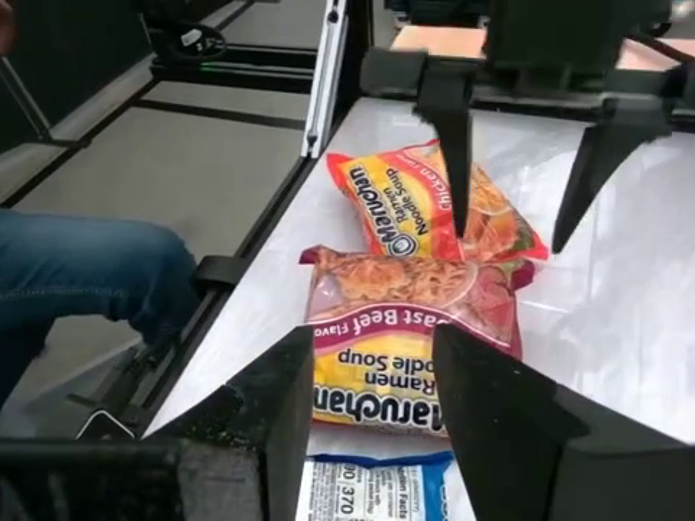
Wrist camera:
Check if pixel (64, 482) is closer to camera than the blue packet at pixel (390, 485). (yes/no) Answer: yes
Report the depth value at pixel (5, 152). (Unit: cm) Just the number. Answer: 199.5
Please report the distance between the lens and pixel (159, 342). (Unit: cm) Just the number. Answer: 31.4
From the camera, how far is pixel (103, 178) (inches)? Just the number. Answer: 74.1
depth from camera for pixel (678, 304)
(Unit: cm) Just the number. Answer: 30.9
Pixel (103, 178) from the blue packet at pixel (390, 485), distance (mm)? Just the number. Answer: 2002
